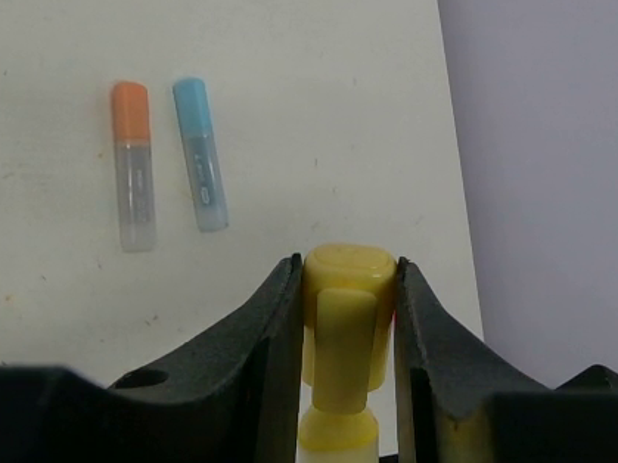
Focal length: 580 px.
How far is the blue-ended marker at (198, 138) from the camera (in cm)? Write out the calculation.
Physical size ≈ 12.0 cm
Edges: (187, 78), (215, 230)
Apparent size = √((215 − 187)² + (230 − 78)²) = 155 px
Depth = focal length × physical size ÷ apparent size = 580 × 12.0 ÷ 155 = 44.9 cm
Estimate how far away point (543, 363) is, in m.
0.781
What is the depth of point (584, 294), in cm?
74.4
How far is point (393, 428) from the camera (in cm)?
60.3
